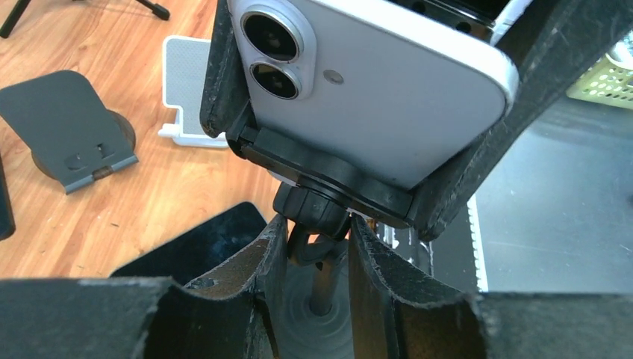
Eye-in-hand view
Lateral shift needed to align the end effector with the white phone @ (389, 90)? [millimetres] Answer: Roughly 18 millimetres right.
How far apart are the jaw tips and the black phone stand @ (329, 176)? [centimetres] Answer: 4.0 centimetres from the fingertips.
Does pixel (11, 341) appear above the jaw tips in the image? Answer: No.
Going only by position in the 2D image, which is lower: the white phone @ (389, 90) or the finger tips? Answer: In the 2D image, the finger tips appear lower than the white phone @ (389, 90).
